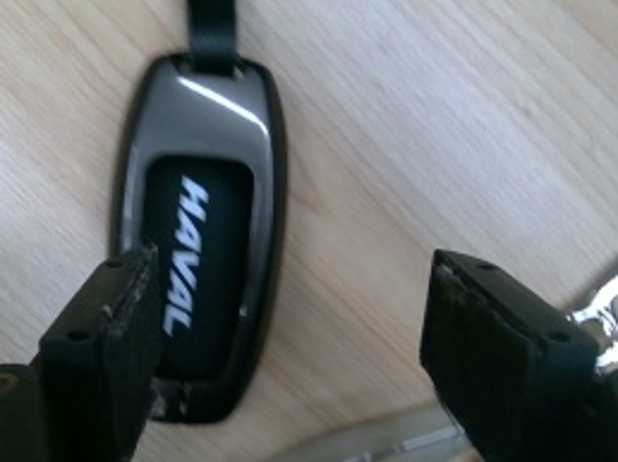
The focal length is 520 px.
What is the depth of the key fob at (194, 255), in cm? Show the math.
Actual span ~ 8.2 cm
Edges: (181, 419), (210, 76)
Span in pixels = sqrt((210 - 181)**2 + (419 - 76)**2) = 344 px
Distance = focal length * actual span / span in pixels = 520 * 8.2 / 344 = 12.4 cm
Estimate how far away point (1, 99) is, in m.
0.128
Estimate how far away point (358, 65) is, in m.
0.131
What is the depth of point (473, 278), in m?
0.089
